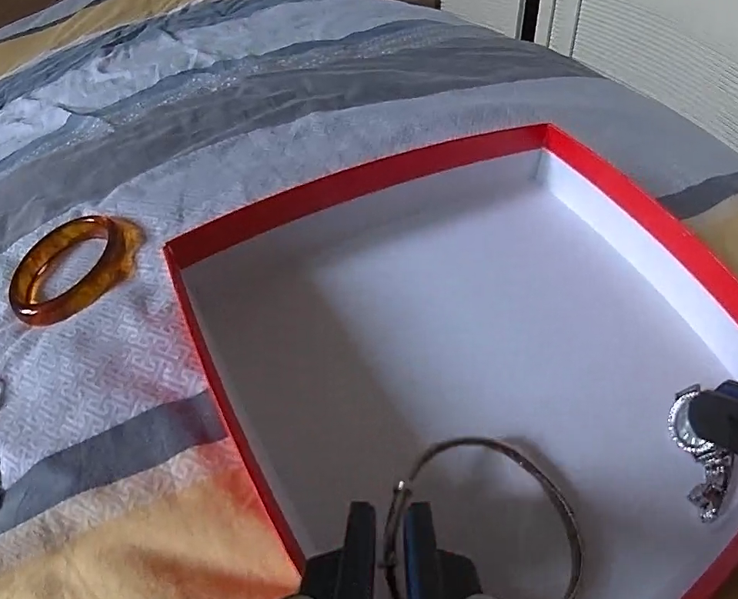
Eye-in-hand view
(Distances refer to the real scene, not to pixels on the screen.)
Based on this photo, what's the distance between the spot at (225, 133) and the spot at (301, 66)? Round it. Answer in a sentence.
Answer: The spot at (301, 66) lies at a distance from the spot at (225, 133) of about 17cm.
Which one is deeper in the image, the spot at (729, 468) or the spot at (51, 385)? Answer in a sentence.
Answer: Between the spot at (51, 385) and the spot at (729, 468), the one lying at greater depth is the spot at (51, 385).
Need the farther of the spot at (597, 67) and the spot at (79, 77) from the camera. Answer in a sentence.
Answer: In this photo, of the spot at (597, 67) and the spot at (79, 77), the more distant one is the spot at (597, 67).
Say the depth of the spot at (708, 170). Round it. Answer in a sentence.
Answer: The photo places the spot at (708, 170) at a depth of 30cm.
Measure the spot at (51, 385) to the spot at (729, 468), straight line. Round it. Answer in a sentence.
Answer: Measured in 3D, the distance from the spot at (51, 385) to the spot at (729, 468) is 29cm.
